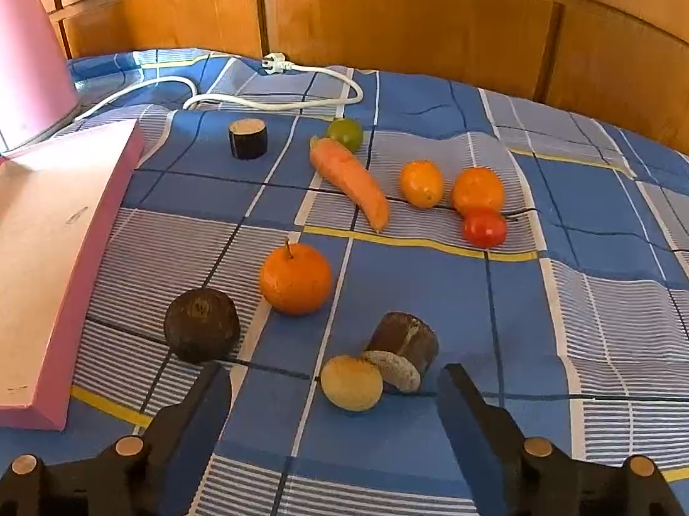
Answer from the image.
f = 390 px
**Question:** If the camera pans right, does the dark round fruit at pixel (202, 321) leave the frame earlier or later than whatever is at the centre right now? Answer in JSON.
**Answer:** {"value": "earlier"}

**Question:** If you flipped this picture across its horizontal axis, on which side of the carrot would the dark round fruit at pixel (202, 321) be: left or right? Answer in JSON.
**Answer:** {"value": "left"}

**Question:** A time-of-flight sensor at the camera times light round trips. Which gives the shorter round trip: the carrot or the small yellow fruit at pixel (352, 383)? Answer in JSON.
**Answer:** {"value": "the small yellow fruit"}

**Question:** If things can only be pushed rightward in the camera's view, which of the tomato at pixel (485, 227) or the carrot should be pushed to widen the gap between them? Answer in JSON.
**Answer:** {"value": "the tomato"}

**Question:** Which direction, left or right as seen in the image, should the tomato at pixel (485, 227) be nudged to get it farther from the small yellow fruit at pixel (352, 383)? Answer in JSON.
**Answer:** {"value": "right"}

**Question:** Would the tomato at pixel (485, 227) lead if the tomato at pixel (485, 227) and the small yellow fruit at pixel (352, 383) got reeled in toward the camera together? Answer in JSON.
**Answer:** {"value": "no"}

